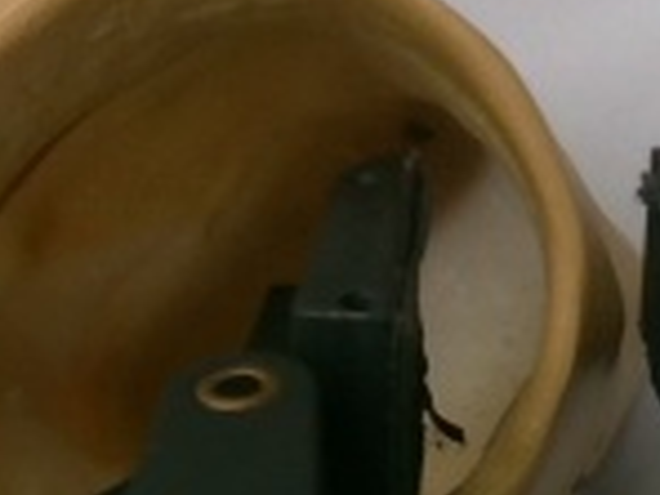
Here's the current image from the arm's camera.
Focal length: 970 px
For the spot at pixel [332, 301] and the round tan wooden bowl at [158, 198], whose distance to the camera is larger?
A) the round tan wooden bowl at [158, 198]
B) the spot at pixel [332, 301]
A)
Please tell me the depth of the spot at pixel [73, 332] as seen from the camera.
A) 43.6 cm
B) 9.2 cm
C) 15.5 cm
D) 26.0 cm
C)
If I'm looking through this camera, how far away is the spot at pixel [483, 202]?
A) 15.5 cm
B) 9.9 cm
A)
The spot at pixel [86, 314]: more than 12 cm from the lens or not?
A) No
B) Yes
B)
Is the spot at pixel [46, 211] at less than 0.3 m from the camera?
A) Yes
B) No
A)
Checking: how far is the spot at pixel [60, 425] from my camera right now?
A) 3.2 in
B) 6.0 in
B)
